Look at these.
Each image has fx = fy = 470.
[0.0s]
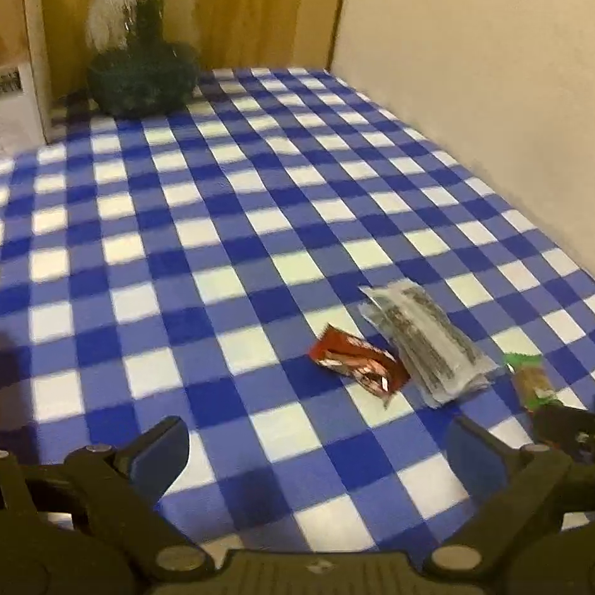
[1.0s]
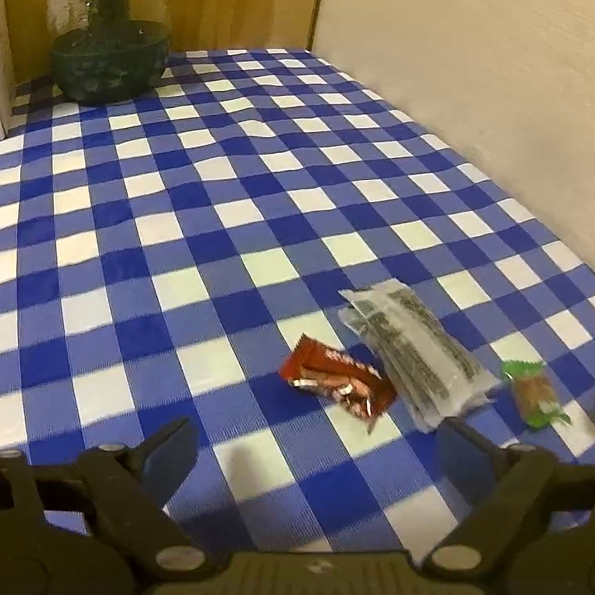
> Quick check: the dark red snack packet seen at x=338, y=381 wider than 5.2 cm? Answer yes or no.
no
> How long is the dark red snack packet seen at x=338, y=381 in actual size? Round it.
5 cm
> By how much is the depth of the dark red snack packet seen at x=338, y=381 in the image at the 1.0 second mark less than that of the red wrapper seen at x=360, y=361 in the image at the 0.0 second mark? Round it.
4 cm
